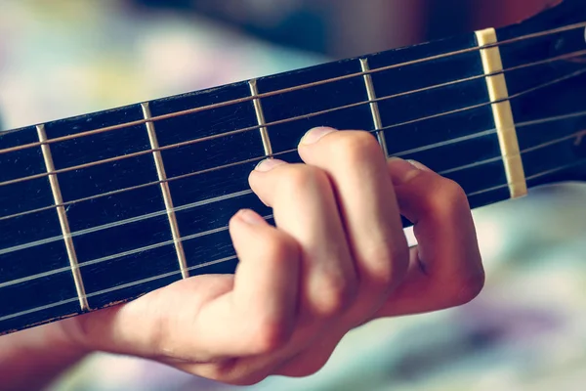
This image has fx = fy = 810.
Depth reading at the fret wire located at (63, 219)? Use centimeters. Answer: ~23.1 centimetres.
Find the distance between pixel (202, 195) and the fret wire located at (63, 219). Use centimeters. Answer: ~4.0 centimetres.
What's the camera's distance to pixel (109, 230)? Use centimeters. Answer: ~23.3 centimetres.
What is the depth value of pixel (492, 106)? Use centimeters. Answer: ~25.8 centimetres.
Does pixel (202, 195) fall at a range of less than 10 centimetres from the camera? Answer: No.
